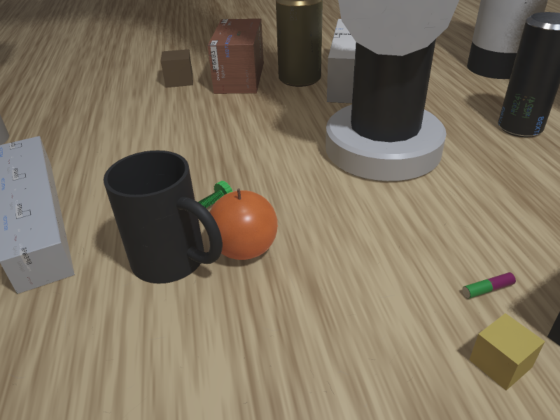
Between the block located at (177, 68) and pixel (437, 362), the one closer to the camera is pixel (437, 362).
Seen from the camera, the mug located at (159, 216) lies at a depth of 37cm.
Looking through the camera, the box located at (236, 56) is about 68cm away.
